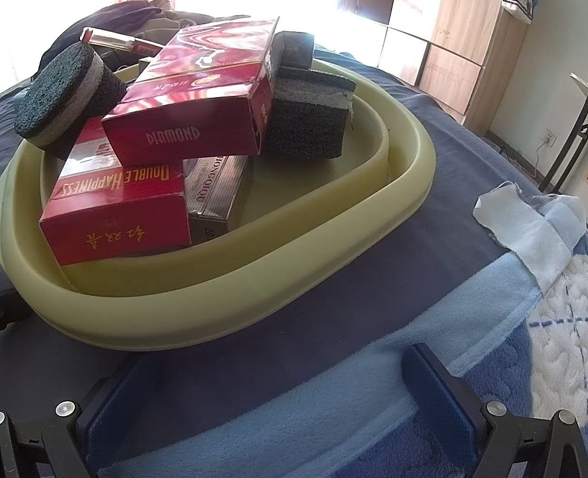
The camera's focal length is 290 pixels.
Find the distance between the red Double Happiness box and the camera. I need it in cm. If something is missing from the image, reply "N/A".
7.7
Give the pixel coordinates of the red Diamond box. If something is missing from the image, reply "N/A".
(x=192, y=94)
